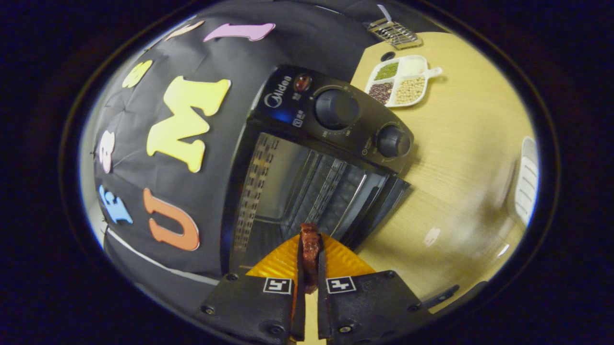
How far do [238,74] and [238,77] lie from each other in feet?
0.042

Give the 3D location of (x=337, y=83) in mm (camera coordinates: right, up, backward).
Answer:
(24, 83, -104)

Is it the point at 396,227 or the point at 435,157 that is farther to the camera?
the point at 396,227

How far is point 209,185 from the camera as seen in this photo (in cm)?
45.1

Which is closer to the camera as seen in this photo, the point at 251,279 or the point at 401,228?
the point at 251,279

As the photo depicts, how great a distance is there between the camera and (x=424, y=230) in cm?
13.5

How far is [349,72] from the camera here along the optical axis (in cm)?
47.2

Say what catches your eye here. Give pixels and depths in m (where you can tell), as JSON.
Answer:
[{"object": "wire rack", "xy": [331, 187]}, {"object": "wooden table", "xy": [460, 158]}, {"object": "toaster oven", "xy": [331, 143], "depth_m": 0.123}, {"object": "door", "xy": [379, 206], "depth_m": 0.173}]

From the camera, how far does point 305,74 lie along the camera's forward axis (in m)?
0.096

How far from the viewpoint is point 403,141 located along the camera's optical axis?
126mm

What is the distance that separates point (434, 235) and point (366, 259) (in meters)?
0.123

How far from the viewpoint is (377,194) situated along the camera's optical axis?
174 millimetres

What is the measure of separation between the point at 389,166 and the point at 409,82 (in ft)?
0.685

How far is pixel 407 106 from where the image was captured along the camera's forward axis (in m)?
0.208

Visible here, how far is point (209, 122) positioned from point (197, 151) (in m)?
0.118

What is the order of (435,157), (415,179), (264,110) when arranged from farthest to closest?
(415,179)
(435,157)
(264,110)

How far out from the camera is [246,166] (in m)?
0.115

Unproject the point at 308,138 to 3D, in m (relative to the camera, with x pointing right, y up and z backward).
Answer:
(0.001, 0.030, -0.118)
